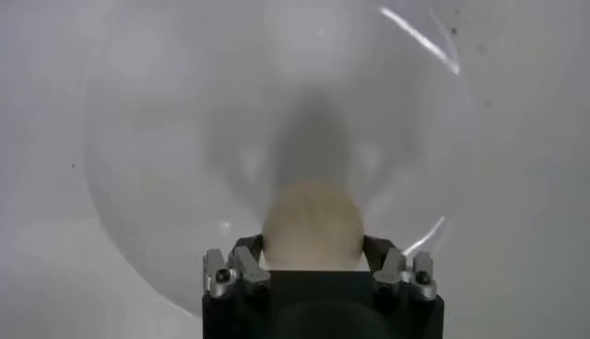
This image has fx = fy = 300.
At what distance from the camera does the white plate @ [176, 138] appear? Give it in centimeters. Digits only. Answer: 23.9
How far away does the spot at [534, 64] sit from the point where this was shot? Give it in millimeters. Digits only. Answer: 272
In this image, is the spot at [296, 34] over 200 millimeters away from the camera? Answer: yes
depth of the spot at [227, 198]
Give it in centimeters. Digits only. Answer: 24.8
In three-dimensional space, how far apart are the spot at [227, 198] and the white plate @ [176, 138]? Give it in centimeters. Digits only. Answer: 6.2
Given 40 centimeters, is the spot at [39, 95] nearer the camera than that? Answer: yes
